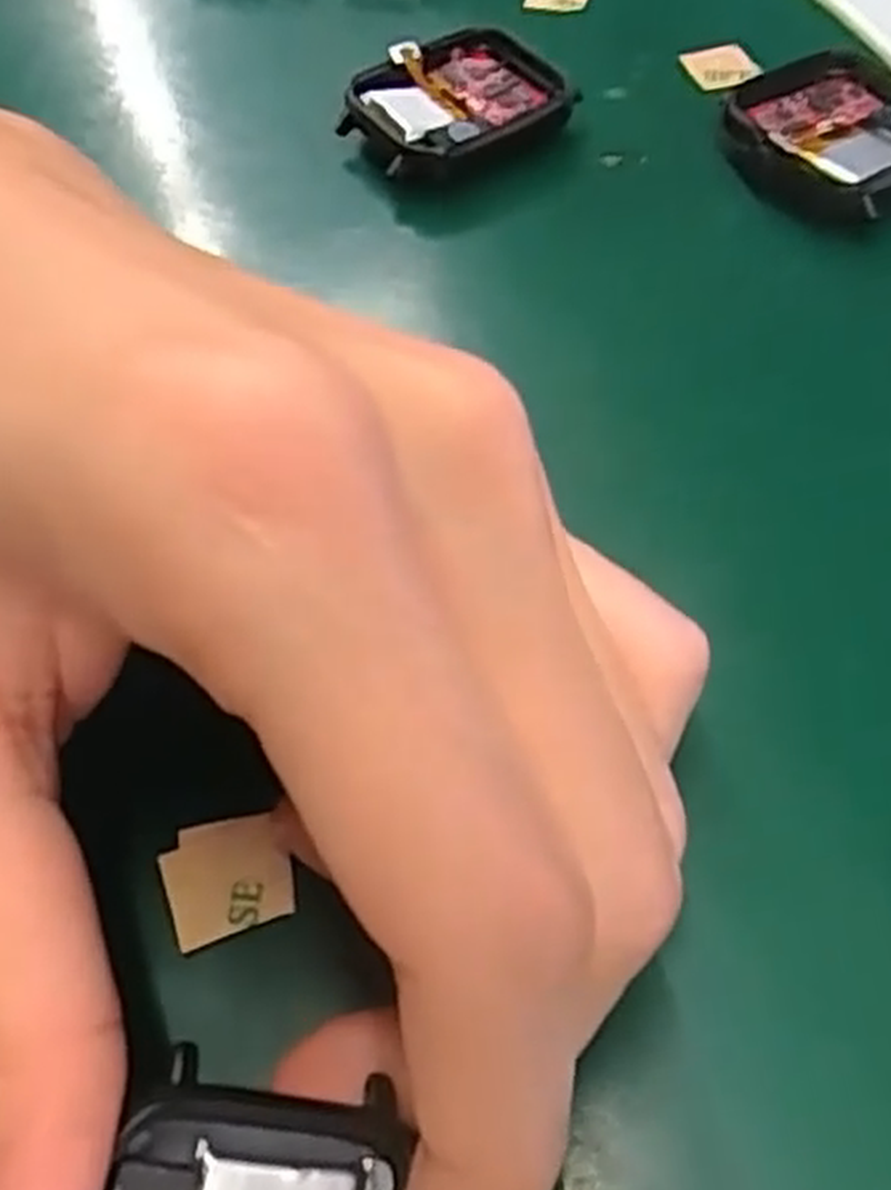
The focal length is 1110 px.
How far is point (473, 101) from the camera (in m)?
0.237
